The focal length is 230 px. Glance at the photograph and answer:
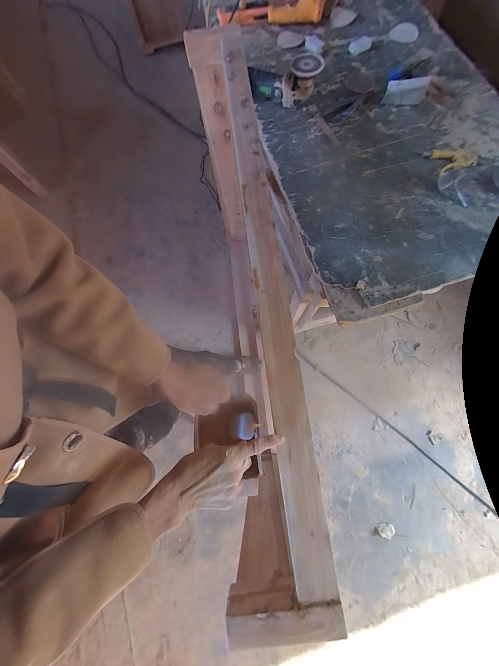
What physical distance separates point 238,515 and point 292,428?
3.179 ft

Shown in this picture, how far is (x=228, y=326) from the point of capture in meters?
1.312

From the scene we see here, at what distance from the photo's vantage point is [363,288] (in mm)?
595

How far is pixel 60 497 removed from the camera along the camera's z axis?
0.942 feet

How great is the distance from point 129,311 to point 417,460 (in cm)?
137.8

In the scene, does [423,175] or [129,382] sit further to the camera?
[423,175]

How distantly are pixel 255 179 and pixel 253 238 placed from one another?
0.481ft

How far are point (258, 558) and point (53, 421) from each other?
422mm

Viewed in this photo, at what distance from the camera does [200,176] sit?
1.424 m

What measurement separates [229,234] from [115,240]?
75.0 centimetres

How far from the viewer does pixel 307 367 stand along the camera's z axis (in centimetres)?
120.7

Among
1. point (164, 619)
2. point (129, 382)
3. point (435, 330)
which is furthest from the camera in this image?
point (435, 330)

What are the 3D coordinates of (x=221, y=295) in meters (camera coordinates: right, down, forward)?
(-0.168, -0.222, 1.371)

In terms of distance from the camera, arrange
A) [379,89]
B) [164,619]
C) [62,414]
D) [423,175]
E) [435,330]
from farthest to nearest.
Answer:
[435,330]
[164,619]
[379,89]
[423,175]
[62,414]

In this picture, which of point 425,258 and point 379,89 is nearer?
point 425,258

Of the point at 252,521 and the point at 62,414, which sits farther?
the point at 252,521

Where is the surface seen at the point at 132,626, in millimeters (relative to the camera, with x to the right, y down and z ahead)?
(-476, 1198, 946)

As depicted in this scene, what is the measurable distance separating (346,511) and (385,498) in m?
0.185

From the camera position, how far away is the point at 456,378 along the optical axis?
1169 millimetres

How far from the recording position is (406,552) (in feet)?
3.258

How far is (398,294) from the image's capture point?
0.584 m

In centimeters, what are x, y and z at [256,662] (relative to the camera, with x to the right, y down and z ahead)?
(2.7, 127.8, 89.9)

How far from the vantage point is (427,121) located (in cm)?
71.4
